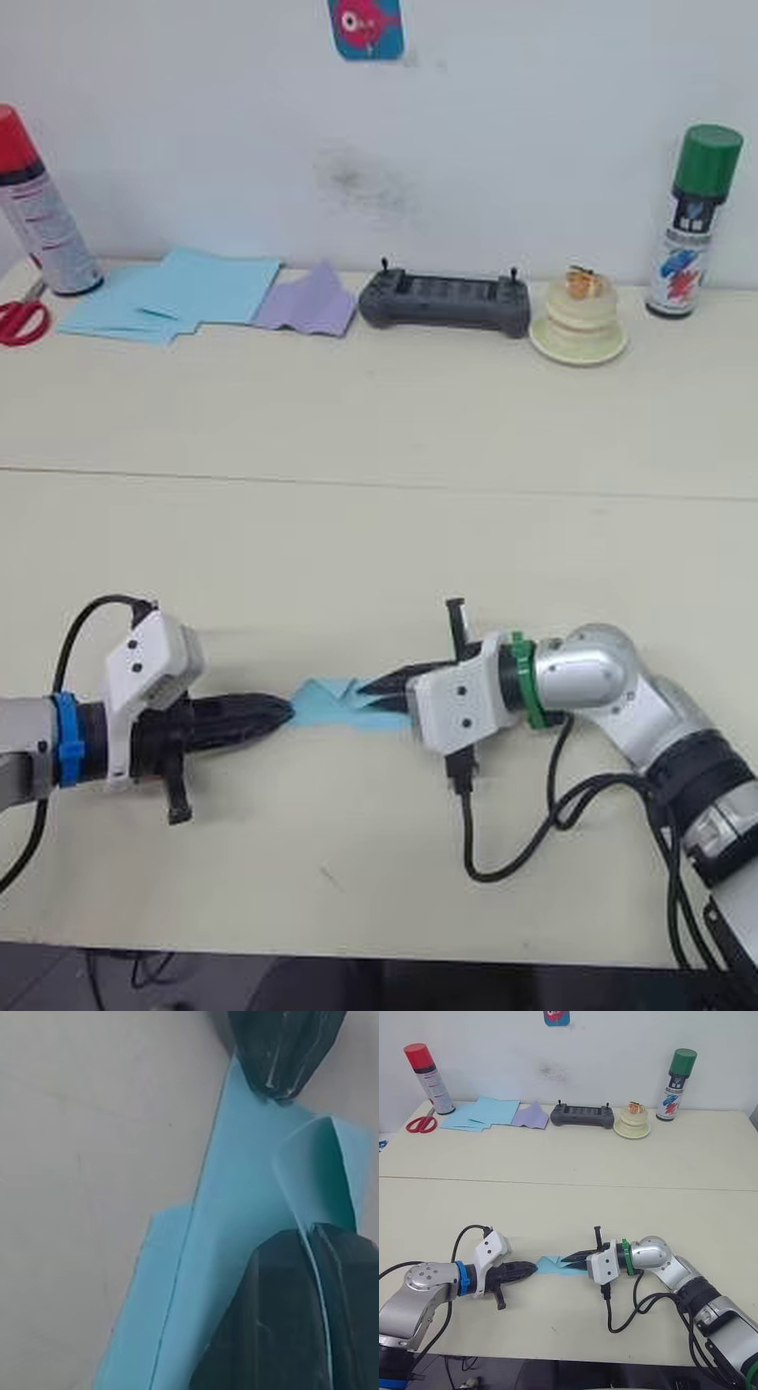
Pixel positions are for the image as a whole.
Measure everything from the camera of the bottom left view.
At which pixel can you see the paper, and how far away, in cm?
(322, 1169), 12.7 cm

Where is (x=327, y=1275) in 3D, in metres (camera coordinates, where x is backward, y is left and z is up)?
(-0.078, -0.019, -0.010)

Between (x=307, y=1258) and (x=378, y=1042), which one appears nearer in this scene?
(x=307, y=1258)

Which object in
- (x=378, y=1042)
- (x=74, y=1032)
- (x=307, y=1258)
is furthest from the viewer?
(x=378, y=1042)

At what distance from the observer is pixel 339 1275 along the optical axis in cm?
7.6

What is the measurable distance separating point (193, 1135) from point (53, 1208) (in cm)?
3.6

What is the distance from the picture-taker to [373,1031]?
191 millimetres

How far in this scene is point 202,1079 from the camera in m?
0.132

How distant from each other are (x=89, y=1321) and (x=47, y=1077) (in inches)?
1.79

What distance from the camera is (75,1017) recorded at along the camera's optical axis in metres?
0.120

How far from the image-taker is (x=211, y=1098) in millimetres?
130

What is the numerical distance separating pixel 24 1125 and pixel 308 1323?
0.195ft

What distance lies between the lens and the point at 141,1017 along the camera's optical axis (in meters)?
0.131

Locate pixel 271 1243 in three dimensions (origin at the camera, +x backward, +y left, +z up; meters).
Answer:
(-0.088, -0.012, -0.006)

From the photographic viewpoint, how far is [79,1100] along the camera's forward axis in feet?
0.360

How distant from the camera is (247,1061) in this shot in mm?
130

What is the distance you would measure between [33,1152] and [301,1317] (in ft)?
0.176

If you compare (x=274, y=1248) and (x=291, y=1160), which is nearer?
(x=274, y=1248)
